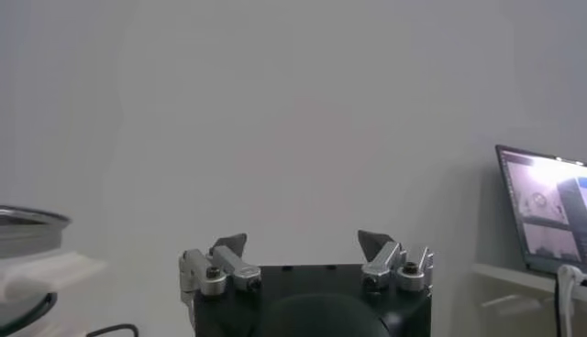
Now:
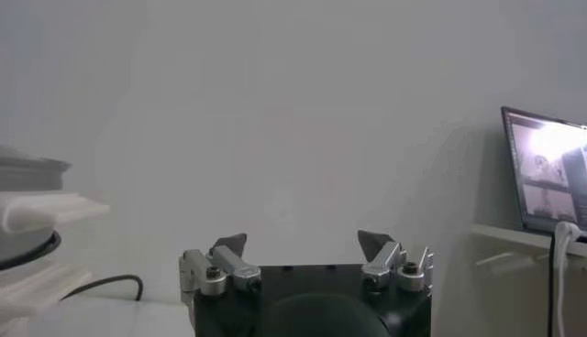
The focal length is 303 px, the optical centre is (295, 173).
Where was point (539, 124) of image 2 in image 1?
[534, 161]
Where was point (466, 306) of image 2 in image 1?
out of view
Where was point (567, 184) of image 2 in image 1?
[567, 222]
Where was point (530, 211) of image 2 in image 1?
[532, 251]
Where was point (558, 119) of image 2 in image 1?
[553, 156]
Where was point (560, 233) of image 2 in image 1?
[564, 276]
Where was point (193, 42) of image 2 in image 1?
[195, 91]
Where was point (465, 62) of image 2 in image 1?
[457, 104]
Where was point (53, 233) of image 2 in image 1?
[49, 292]
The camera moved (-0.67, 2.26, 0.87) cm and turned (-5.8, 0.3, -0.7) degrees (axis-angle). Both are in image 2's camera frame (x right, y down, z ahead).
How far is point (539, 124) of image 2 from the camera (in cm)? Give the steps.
Match in image 1: (534, 161)
Lens distortion: small
With the camera's turn undone = (534, 161) rotated by (5.8, -0.3, 0.7) degrees = (534, 133)
Shift in y = 133 - 124 = 9 px, too small to triangulate
Depth ≈ 70.8 cm
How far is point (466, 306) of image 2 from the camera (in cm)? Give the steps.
Match in image 1: out of view, so can't triangulate
Depth ≈ 68.0 cm
